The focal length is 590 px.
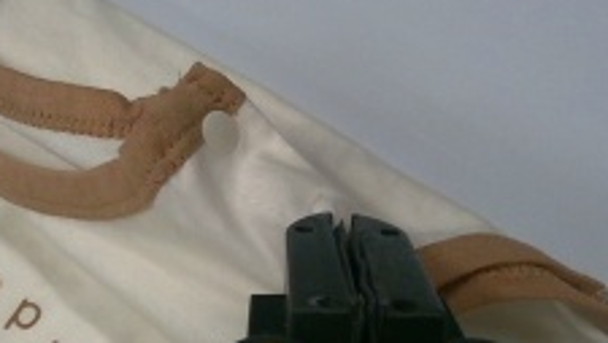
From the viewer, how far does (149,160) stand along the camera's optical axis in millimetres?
144

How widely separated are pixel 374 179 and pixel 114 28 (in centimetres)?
10.8

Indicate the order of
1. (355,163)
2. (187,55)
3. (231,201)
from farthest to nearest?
(187,55), (355,163), (231,201)

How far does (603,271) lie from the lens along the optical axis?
15.0 centimetres

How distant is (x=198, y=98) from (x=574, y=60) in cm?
11.7

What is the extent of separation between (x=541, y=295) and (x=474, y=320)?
17mm

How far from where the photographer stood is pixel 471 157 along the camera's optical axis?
172 millimetres

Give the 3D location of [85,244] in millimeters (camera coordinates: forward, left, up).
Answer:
(161, 61, -20)

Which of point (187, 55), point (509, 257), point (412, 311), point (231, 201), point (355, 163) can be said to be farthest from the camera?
point (187, 55)

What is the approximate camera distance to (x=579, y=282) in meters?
0.121

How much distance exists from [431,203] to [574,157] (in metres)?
0.047

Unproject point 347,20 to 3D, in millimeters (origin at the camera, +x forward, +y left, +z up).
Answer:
(206, -15, 51)

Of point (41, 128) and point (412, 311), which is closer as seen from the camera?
point (412, 311)

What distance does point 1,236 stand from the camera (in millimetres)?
175

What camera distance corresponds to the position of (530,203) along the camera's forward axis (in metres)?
0.162

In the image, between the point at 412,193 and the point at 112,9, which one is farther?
the point at 112,9

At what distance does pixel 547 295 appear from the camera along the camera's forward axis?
0.115 m

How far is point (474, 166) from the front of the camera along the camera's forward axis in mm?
170

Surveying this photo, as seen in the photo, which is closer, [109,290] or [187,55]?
[109,290]

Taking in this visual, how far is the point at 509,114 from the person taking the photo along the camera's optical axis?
178 millimetres

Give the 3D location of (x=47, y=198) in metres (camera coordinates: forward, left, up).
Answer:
(0.164, 0.073, -0.008)

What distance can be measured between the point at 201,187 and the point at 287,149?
0.023 metres

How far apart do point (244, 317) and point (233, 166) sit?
0.037 m
